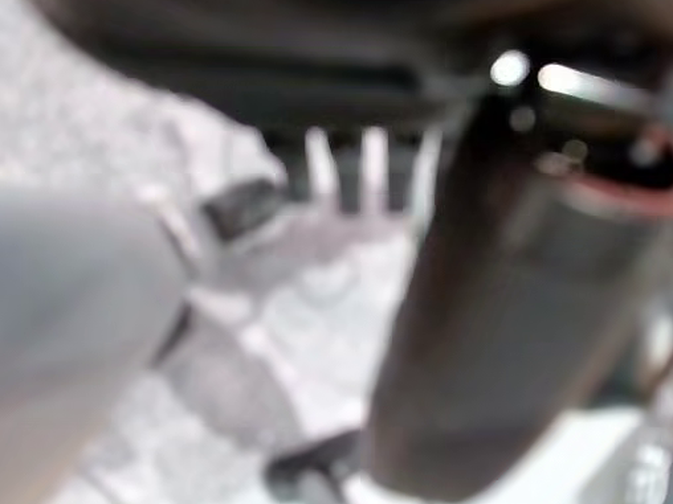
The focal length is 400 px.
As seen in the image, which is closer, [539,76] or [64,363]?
[539,76]

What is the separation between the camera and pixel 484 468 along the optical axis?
0.077 m

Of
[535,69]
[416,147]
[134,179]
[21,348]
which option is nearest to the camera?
[535,69]

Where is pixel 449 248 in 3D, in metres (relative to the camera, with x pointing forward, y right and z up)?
(0.062, 0.018, 0.001)

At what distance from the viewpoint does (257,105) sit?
7.3 centimetres

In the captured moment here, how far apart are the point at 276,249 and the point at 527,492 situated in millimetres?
523

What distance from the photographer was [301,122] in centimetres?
7.8

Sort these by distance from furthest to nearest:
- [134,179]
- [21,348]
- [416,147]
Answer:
[134,179] > [416,147] > [21,348]

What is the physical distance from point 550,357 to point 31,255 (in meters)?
0.118

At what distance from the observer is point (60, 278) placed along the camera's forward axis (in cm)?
11.2

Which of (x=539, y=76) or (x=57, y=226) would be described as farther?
(x=57, y=226)

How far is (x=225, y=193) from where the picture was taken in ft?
1.597

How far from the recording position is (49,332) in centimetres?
10.4

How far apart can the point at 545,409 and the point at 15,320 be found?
11.1 centimetres

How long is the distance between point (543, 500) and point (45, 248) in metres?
0.727

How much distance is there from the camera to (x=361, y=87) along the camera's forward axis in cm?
6.4

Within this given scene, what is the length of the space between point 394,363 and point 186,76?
0.061 metres

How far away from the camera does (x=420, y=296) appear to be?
69 mm

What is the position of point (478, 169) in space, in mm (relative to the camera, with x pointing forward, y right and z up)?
(56, 20, 12)

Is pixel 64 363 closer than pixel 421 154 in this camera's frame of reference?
Yes

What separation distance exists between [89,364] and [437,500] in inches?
3.74

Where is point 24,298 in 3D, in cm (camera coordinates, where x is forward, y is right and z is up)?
(10.1, -7.1, -1.1)

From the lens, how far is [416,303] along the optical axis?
70mm
